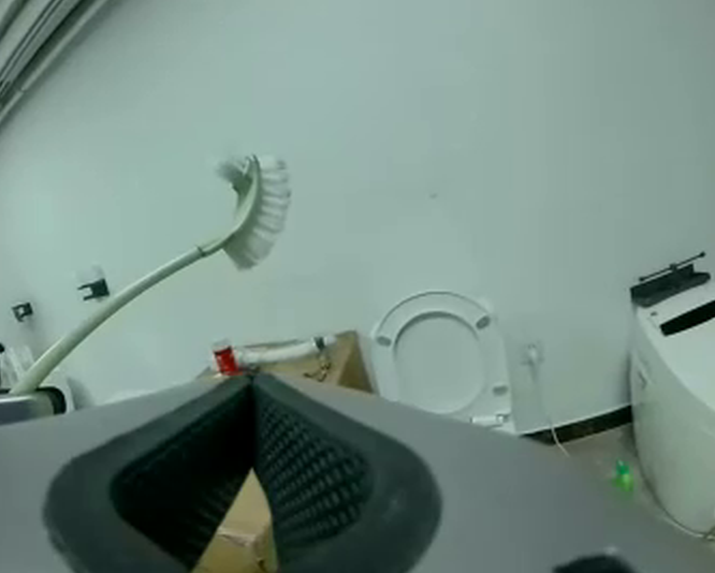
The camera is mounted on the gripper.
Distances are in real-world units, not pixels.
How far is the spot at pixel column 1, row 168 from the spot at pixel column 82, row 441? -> About 2.817 meters.
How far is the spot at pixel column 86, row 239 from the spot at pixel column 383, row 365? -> About 1.576 meters.
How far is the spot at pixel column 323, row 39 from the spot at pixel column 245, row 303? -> About 1.029 meters.
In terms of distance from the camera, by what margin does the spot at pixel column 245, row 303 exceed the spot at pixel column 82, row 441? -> About 1.179 meters.
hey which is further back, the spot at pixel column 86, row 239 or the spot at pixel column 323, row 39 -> The spot at pixel column 86, row 239.
